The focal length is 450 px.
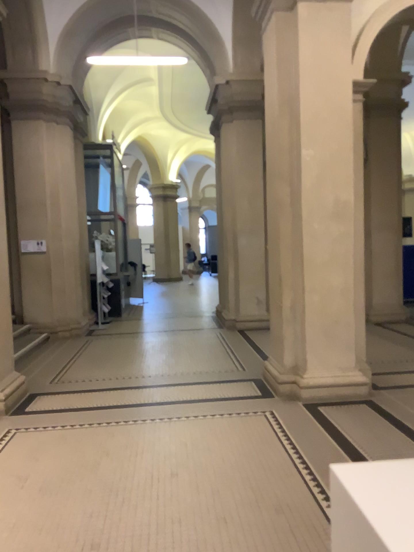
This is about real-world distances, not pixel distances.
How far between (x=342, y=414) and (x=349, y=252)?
1564 mm

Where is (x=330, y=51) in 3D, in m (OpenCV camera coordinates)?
(1.22, -2.15, 4.45)

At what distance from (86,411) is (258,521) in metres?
2.31

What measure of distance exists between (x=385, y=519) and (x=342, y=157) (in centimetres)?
408

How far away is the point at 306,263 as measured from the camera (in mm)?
4531

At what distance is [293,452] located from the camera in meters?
3.41

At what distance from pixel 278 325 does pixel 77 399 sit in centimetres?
224

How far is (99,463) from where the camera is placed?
333 centimetres

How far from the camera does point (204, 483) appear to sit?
3.02 meters

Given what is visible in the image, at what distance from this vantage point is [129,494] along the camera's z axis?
2.91 meters

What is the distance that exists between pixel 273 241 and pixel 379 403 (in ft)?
6.29

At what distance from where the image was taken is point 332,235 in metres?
4.55

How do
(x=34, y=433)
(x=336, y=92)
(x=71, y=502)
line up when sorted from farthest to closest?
1. (x=336, y=92)
2. (x=34, y=433)
3. (x=71, y=502)

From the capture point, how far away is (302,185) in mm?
4484

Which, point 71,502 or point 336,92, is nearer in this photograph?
point 71,502

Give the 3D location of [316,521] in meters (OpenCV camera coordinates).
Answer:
(0.63, 1.43, 2.56)

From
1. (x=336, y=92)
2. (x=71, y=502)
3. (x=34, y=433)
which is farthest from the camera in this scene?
(x=336, y=92)

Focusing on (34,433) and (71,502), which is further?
(34,433)

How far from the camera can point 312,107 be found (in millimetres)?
4469

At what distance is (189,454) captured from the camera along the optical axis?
343 centimetres

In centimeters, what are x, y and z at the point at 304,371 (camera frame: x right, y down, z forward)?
(99, 102, 459)

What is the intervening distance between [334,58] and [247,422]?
3.58 meters
